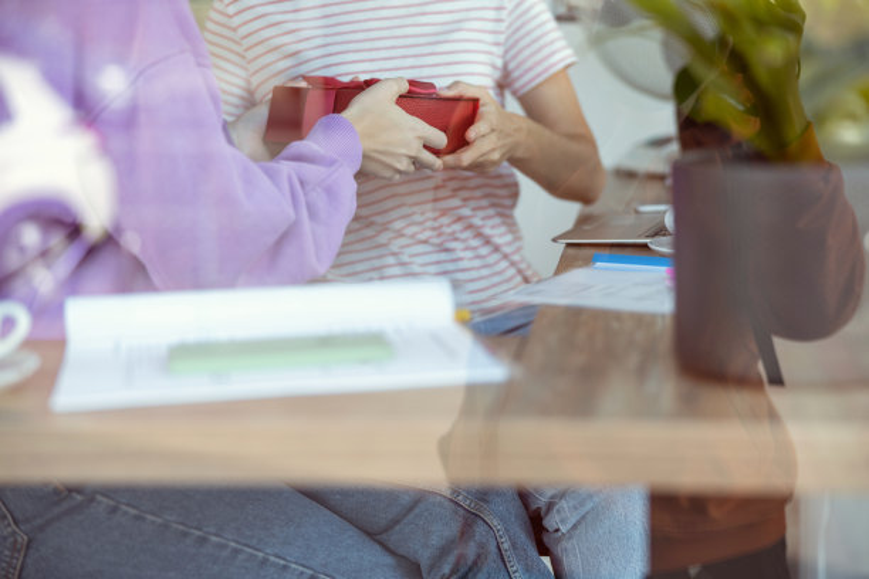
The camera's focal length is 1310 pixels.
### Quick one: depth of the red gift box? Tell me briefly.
Along the camera's viewing axis, the red gift box is 1.38 m out.

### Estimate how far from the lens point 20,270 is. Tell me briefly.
Point 20,270 is at a depth of 1.28 m.

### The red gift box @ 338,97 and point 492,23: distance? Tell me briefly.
Straight-line distance, the red gift box @ 338,97 to point 492,23: 0.28 m.

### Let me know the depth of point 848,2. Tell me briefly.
The range from the camera to point 848,2 is 1.13 m.

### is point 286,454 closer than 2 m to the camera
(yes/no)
yes

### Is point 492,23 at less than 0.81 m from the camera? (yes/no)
no

